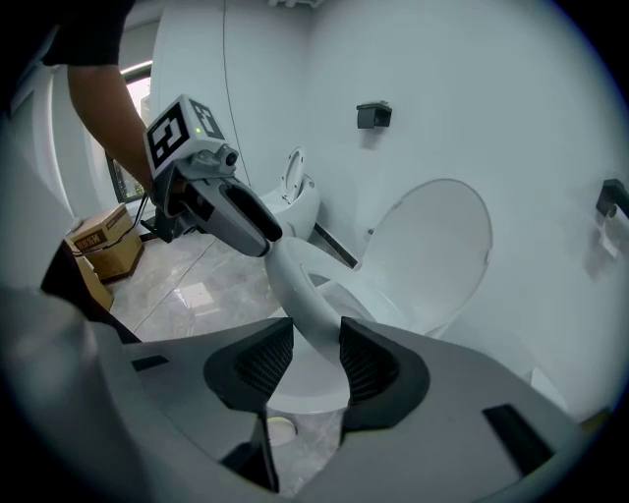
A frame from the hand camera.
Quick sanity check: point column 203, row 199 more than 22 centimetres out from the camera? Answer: No.
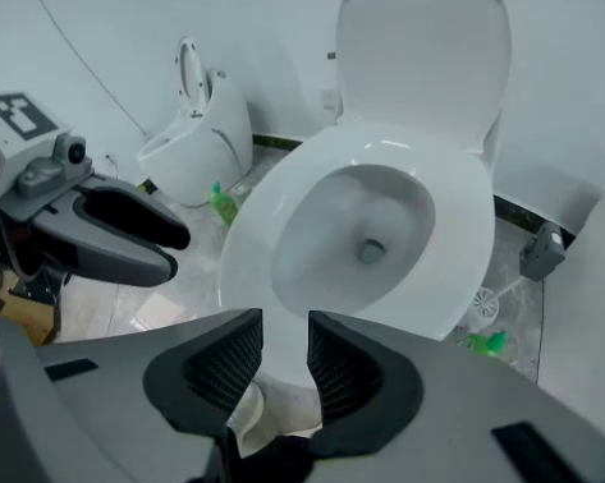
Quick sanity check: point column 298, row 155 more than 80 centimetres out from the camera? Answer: No.
